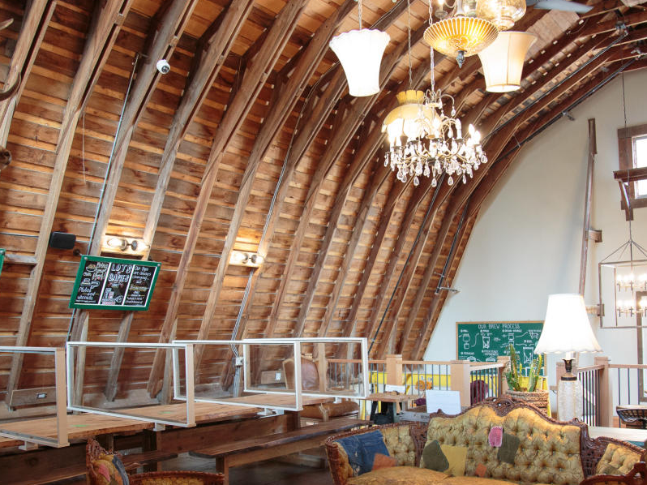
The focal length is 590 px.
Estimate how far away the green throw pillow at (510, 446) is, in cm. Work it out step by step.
Edges: (512, 434), (504, 462)
True size ≈ 21.1 cm
Apparent size = √((512 − 504)² + (462 − 434)²) = 29 px
Distance from the camera = focal length × true size ÷ apparent size = 590 × 21.1 ÷ 29 = 429.3 cm
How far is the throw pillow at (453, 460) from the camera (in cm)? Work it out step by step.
Edges: (454, 445), (454, 476)
True size ≈ 23.2 cm
Apparent size = 476 − 445 = 31 px
Distance from the camera = focal length × true size ÷ apparent size = 590 × 23.2 ÷ 31 = 441.5 cm
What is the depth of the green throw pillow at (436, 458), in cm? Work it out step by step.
Edges: (435, 440), (435, 471)
True size ≈ 23.9 cm
Apparent size = 471 − 440 = 31 px
Distance from the camera = focal length × true size ÷ apparent size = 590 × 23.9 ÷ 31 = 454.9 cm
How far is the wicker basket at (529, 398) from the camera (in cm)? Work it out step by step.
Edges: (506, 394), (548, 394)
True size ≈ 38.2 cm
Apparent size = 548 − 506 = 42 px
Distance from the camera = focal length × true size ÷ apparent size = 590 × 38.2 ÷ 42 = 536.6 cm
